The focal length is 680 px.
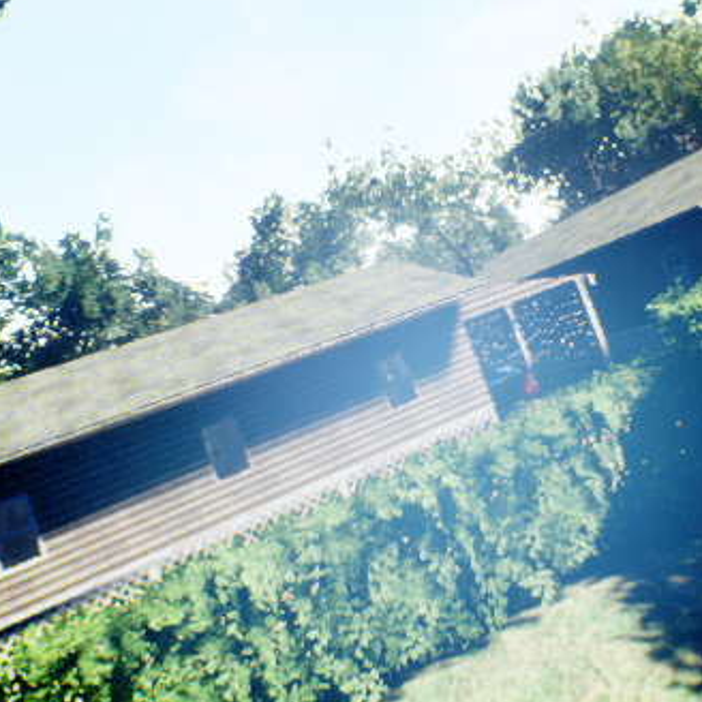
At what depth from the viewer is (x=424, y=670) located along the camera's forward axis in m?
8.59

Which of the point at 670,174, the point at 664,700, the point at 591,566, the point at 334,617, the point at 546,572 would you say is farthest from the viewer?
the point at 670,174

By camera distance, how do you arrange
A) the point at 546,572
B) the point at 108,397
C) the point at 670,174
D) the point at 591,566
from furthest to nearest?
the point at 670,174, the point at 108,397, the point at 591,566, the point at 546,572

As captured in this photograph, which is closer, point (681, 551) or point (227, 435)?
point (681, 551)

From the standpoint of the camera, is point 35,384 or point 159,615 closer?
point 159,615

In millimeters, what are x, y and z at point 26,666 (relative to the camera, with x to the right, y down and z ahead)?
(-3115, 3028, 7251)

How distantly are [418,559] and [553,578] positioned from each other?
189 centimetres

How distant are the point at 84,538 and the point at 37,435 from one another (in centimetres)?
273

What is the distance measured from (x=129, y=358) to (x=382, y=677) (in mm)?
14823

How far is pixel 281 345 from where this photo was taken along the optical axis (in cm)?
1835

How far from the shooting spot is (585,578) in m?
9.19

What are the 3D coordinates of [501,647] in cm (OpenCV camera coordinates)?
(182, 348, 835)

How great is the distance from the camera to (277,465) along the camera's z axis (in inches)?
728

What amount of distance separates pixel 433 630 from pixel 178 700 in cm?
294

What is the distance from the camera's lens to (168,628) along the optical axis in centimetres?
774

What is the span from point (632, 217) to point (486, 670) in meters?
20.4

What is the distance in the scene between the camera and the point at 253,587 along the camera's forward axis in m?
7.64

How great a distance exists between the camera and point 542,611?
8.82 m

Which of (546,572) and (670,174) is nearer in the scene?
(546,572)

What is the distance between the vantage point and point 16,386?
21.1m

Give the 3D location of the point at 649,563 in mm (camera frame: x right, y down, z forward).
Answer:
(3882, 2722, 8841)

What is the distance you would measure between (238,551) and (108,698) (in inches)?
71.3

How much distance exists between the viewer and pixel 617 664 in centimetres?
703
